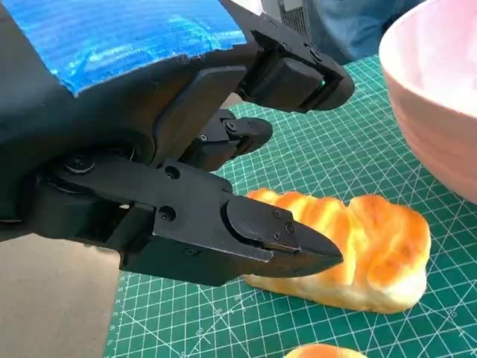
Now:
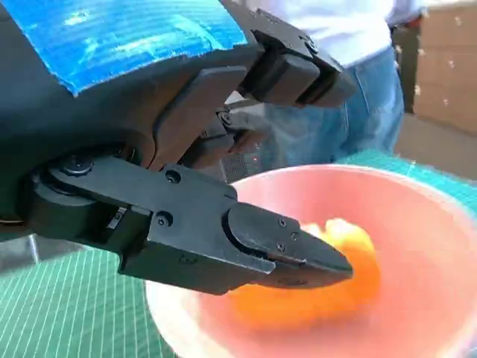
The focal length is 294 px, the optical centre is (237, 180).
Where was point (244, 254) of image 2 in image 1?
on the gripper
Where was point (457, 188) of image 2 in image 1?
out of view
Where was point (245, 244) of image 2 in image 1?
on the gripper
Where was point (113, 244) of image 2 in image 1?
on the gripper
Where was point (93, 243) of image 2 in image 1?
on the gripper
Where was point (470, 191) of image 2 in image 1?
out of view
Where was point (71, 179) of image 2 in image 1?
on the gripper
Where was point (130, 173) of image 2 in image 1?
on the gripper
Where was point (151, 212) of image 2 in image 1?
on the gripper
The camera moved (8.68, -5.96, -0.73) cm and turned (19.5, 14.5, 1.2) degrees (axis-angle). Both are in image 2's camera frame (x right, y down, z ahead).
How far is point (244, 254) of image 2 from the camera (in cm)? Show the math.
Same point in image 1: it moves with the camera, so can't triangulate
Depth by eye ≈ 8.0 cm
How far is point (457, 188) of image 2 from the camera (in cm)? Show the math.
Same point in image 1: out of view, so can't triangulate
Depth by eye ≈ 35.4 cm
